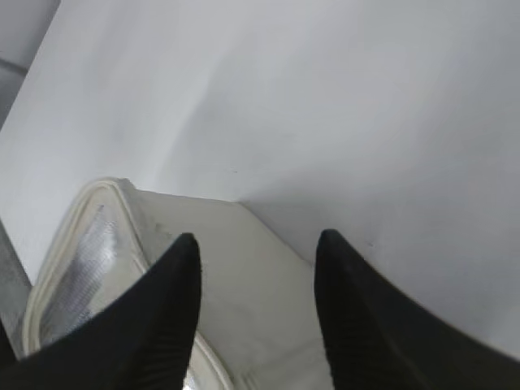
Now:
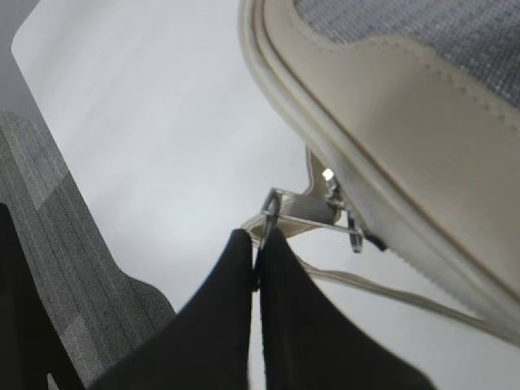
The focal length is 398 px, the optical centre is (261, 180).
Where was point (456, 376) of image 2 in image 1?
out of view
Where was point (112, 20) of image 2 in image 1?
[63, 209]
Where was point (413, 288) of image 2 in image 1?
out of view
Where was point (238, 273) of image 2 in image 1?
on the gripper
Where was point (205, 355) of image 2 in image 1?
on the gripper
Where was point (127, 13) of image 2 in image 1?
[70, 205]
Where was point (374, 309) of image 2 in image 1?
out of view
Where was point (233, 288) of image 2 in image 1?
on the gripper
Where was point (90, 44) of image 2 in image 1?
[52, 225]
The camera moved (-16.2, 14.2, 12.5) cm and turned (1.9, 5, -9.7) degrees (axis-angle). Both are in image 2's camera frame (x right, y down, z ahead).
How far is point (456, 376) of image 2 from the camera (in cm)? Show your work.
In image 1: out of view, so can't triangulate
Depth by eye ≈ 15.8 cm
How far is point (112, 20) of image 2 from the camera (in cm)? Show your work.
In image 1: (63, 209)
Lens distortion: small
Without the rotation = (63, 209) rotated by (-1.9, -5, 9.7) degrees = (14, 185)
Shift in y = 185 - 20 = 165 px
Pixels from centre = 185 - 180 = 5 px
Depth = (focal length · move down - pixels from centre · move ahead) / shift = (398 · 14.2 - 5 · 12.5) / 165 = (5651.6 - 62.5) / 165 = 5589.1 / 165 = 33.9 cm
